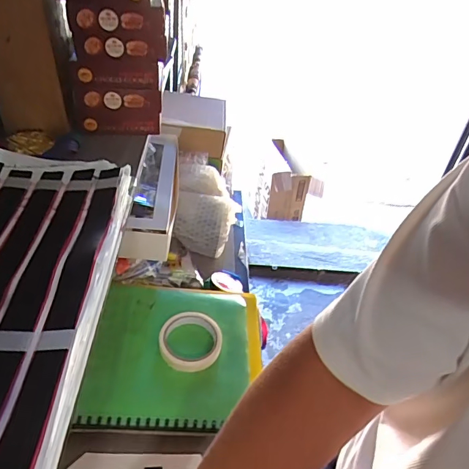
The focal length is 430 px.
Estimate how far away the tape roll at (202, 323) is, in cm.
65.8
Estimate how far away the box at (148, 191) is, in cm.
80.9
